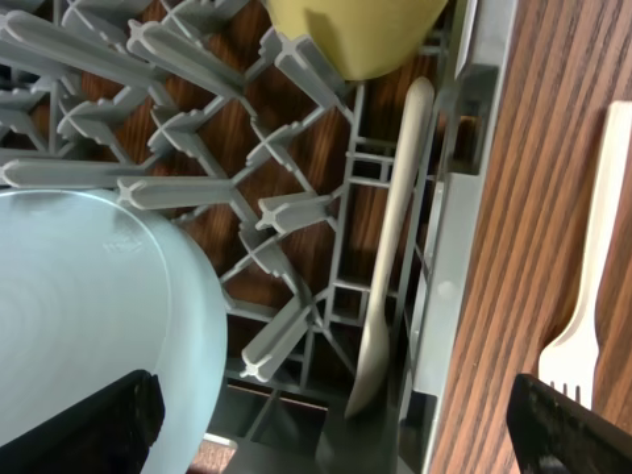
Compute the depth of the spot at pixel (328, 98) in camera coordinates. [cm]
About 18.1 cm.

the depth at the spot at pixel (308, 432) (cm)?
About 20.4 cm.

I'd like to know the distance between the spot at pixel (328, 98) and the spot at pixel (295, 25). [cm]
About 3.9 cm.

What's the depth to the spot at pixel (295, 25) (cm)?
About 14.7 cm.

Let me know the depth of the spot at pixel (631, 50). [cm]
About 18.9 cm.

